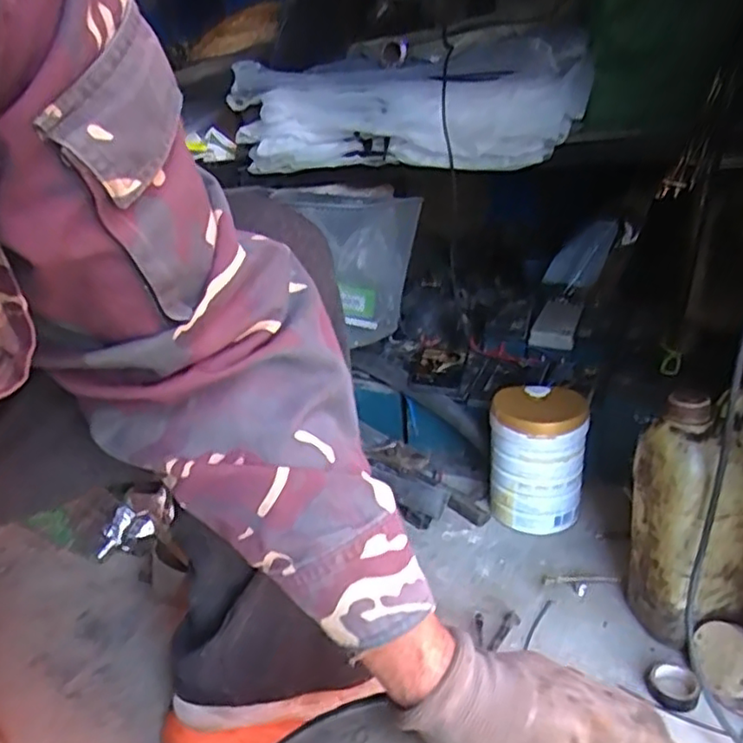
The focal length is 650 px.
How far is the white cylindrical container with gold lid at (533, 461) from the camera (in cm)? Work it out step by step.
Endpoints: (539, 386), (539, 536)
Physical size ≈ 20.5 cm
Size in pixels = 536 - 386 = 150 px
Depth = focal length × physical size / size in pixels = 650 × 20.5 / 150 = 88.8 cm
